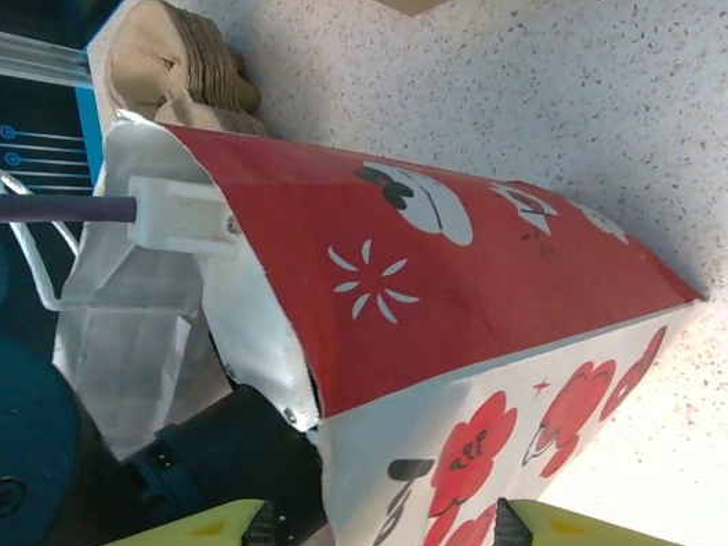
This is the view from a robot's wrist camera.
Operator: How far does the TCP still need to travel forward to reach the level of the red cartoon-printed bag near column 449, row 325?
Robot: About 4.4 centimeters along the axis.
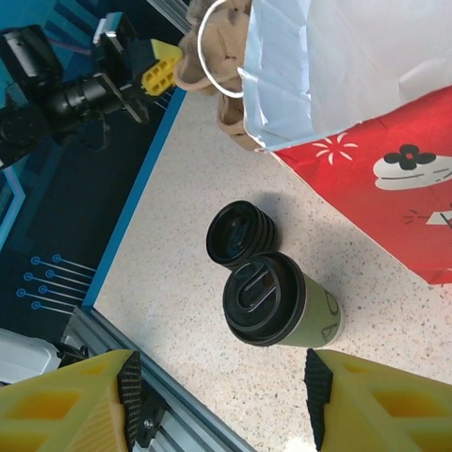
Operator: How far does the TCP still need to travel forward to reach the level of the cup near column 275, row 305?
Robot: About 18.3 centimeters along the axis.
